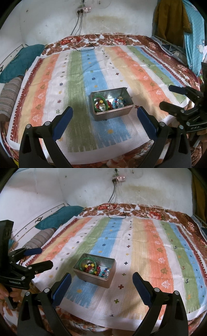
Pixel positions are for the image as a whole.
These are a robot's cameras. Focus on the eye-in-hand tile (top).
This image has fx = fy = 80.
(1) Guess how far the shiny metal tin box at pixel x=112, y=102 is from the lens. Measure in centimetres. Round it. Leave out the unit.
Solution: 34
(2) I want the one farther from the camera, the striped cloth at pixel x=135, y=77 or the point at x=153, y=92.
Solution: striped cloth at pixel x=135, y=77
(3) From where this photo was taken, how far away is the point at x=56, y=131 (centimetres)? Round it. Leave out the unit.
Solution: 6
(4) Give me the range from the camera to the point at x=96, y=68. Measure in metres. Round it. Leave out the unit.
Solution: 0.50
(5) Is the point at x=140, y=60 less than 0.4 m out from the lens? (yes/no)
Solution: no
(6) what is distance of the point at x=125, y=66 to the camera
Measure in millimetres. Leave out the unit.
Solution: 539
